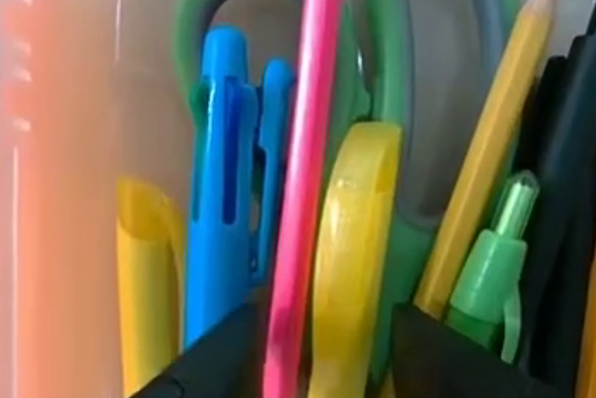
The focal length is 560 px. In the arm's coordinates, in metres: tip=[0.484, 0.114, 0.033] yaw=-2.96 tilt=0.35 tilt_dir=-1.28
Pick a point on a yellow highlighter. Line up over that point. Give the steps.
Yellow highlighter: at (352, 250)
Going straight down, the gripper lands at: (336, 334)
Offset right in the image ~ 0.002 m
Offset up in the image ~ 0.017 m
Image right, in the arm's axes = (cos(yaw), sin(yaw)) = (cos(-2.96), sin(-2.96)) = (-0.984, -0.181)
Image up, in the arm's axes = (-sin(yaw), cos(yaw)) = (0.181, -0.984)
Move = offset right * image right + offset up * image up = 0.002 * (-0.984, -0.181) + 0.017 * (0.181, -0.984) = (0.001, -0.017) m
New position = tip + move = (0.484, 0.114) + (0.001, -0.017) = (0.485, 0.097) m
Distance to move = sqrt(0.001**2 + (-0.017)**2) = 0.017 m
Already lined up (within 0.02 m)? 0.017 < 0.02, so yes
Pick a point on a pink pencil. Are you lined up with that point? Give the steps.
Pink pencil: at (298, 217)
Going straight down, the gripper lands at: (336, 334)
Offset right in the image ~ -0.007 m
Offset up in the image ~ 0.023 m
Image right, in the arm's axes = (cos(yaw), sin(yaw)) = (cos(-2.96), sin(-2.96)) = (-0.984, -0.181)
Image up, in the arm's axes = (-sin(yaw), cos(yaw)) = (0.181, -0.984)
Move = offset right * image right + offset up * image up = -0.007 * (-0.984, -0.181) + 0.023 * (0.181, -0.984) = (0.011, -0.021) m
New position = tip + move = (0.484, 0.114) + (0.011, -0.021) = (0.495, 0.093) m
Distance to move = sqrt(0.011**2 + (-0.021)**2) = 0.024 m
Lined up (within 0.02 m)? 0.024 >= 0.02, so no
